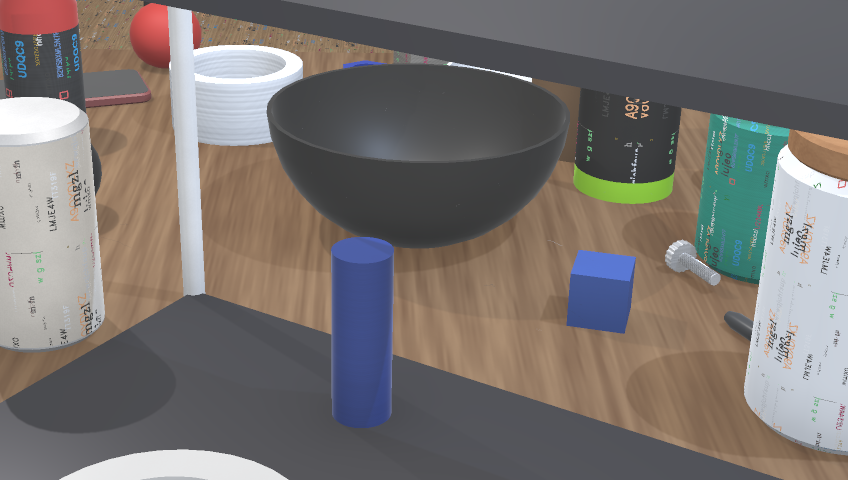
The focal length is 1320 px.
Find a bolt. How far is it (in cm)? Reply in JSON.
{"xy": [687, 260], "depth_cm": 79.5}
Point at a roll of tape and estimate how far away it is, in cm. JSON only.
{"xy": [238, 99], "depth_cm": 97.0}
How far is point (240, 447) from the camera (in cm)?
61.1
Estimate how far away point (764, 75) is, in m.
0.235
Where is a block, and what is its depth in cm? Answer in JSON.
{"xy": [600, 291], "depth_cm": 72.7}
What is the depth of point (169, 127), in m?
1.017
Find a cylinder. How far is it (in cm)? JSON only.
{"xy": [362, 331], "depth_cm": 60.7}
